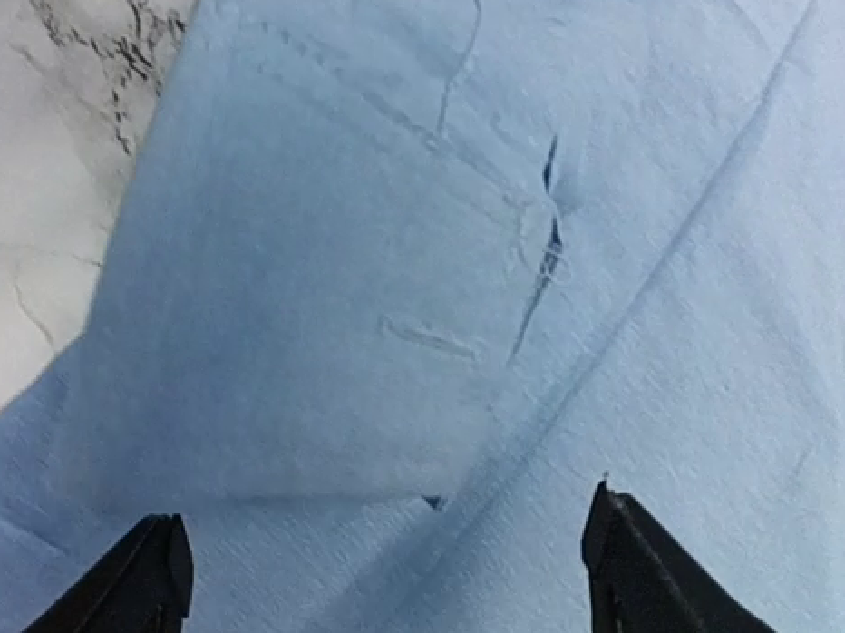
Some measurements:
**Question:** how far left right up down to get on the cloth at (x=702, y=66)
Report lengths in inches. No need to be exact. Spell it out.
**Answer:** Four inches right / two inches up.

**Question:** If the gripper moves 10 inches in the direction it points, is it still short of the cloth at (x=702, y=66), or not?
**Answer:** No.

